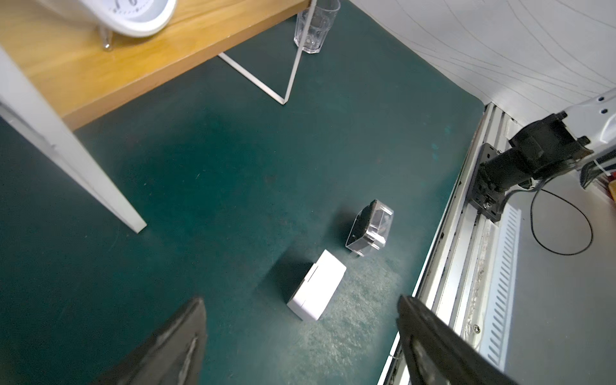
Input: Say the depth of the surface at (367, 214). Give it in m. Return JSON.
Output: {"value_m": 0.285}
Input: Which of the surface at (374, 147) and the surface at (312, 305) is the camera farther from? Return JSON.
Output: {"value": "surface at (374, 147)"}
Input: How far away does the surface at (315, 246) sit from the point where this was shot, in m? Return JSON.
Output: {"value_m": 0.295}
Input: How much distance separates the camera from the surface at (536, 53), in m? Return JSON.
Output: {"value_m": 0.514}
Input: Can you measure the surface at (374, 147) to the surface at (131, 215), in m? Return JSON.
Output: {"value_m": 0.378}
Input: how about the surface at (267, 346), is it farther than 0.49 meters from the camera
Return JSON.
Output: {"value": false}
